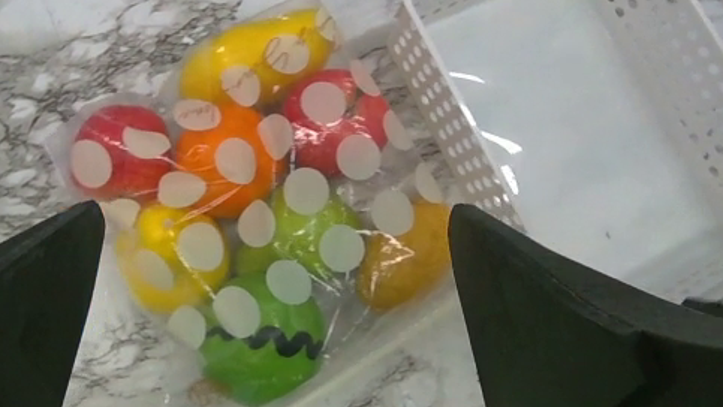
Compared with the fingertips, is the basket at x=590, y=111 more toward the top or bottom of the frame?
top

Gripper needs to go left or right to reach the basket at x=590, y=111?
right

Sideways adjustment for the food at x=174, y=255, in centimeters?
6.6 centimeters left

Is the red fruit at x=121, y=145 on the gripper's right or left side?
left

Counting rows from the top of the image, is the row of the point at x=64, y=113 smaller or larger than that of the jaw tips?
smaller

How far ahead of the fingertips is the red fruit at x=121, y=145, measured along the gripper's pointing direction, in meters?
0.142 meters

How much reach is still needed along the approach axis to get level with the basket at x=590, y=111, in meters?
0.249 meters

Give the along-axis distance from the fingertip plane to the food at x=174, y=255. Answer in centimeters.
8.5 centimeters

